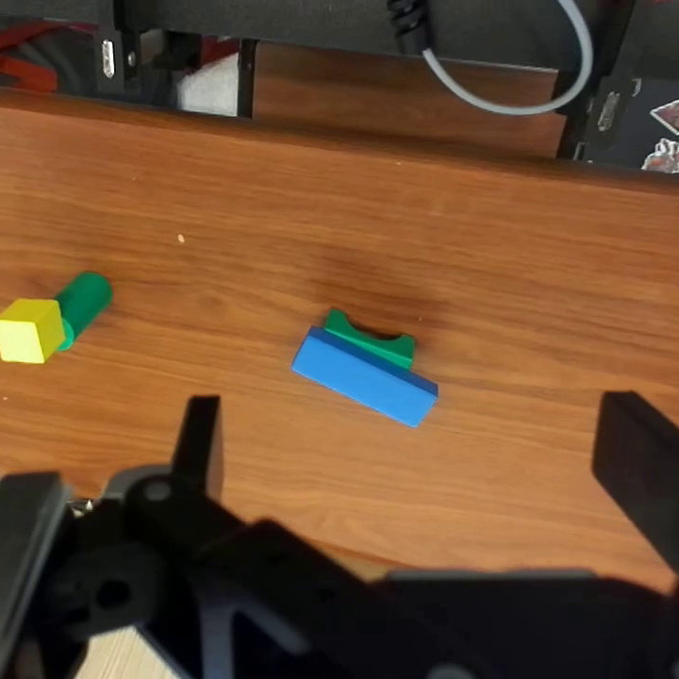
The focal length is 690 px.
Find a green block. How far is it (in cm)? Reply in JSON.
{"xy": [372, 341], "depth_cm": 44.4}
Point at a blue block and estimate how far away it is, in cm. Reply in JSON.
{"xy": [365, 377], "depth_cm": 43.1}
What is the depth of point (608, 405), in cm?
15.7
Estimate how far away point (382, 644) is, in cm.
7.3
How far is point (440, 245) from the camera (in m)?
0.429
